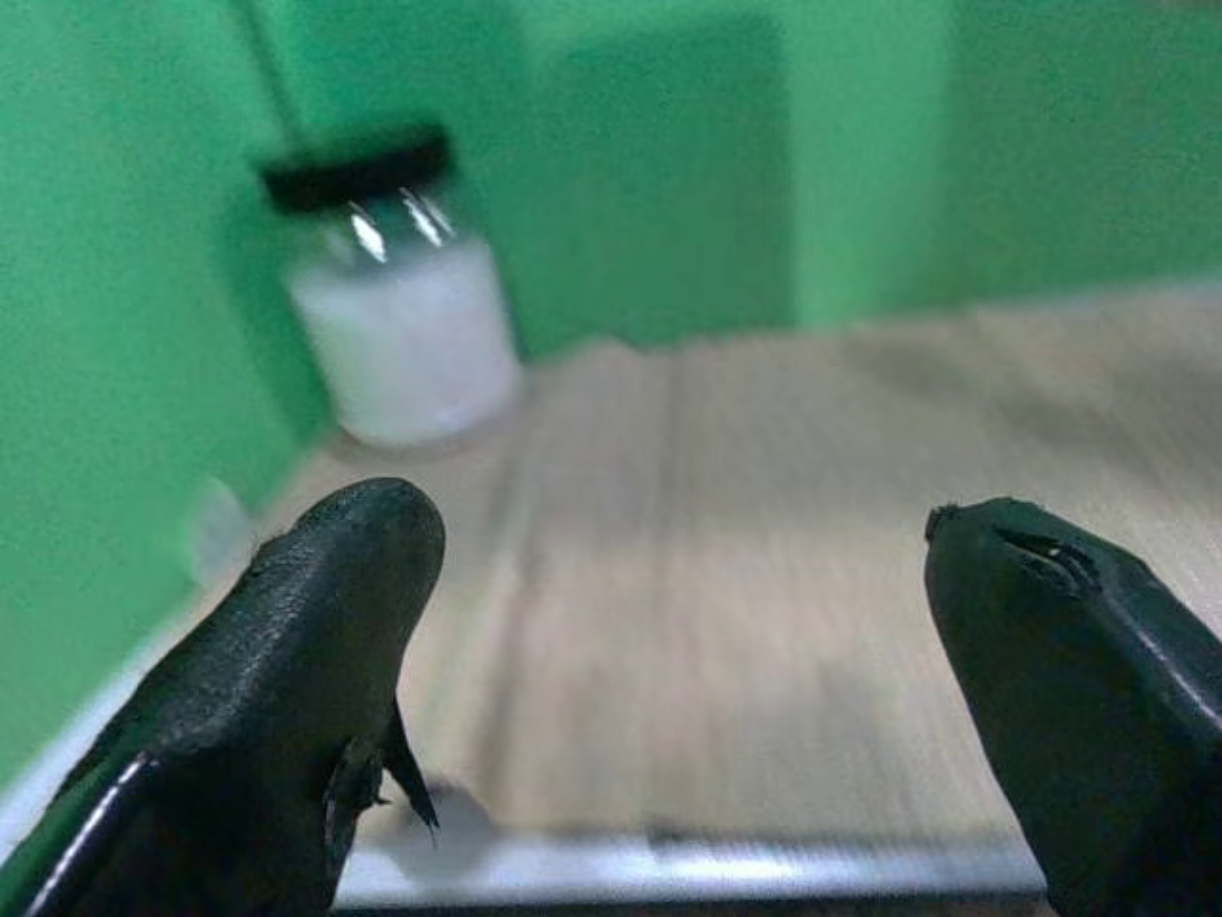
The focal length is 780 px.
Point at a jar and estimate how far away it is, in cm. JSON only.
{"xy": [396, 295], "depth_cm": 37.7}
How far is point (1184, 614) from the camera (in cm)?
7.0
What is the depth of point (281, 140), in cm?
41.6
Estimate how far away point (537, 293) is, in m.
0.472
